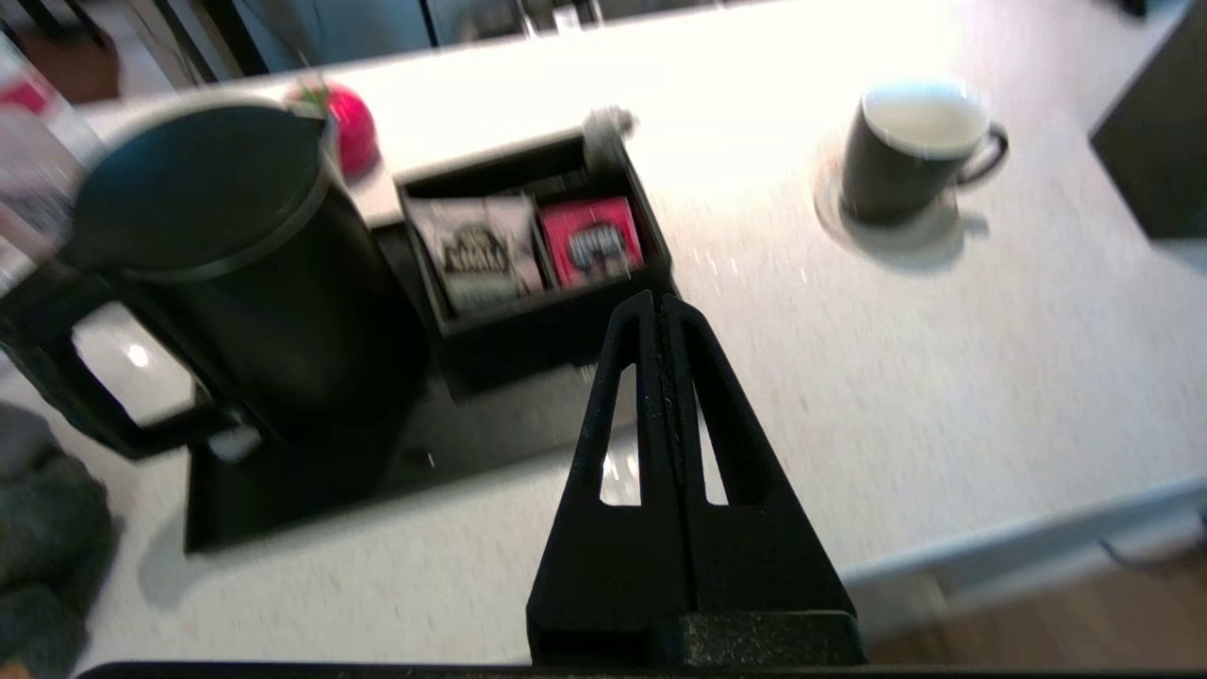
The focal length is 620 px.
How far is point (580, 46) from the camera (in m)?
0.64
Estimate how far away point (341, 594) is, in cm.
37.8
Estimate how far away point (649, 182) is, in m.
0.55
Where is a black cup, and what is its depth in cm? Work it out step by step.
Position in the image: (919, 128)
Edge pixels: (880, 87), (938, 196)
Span in pixels = sqrt((938 - 880)^2 + (196 - 87)^2) = 123 px
Actual span: about 9.3 cm
Distance from the camera = focal length * actual span / span in pixels = 620 * 9.3 / 123 = 46.9 cm
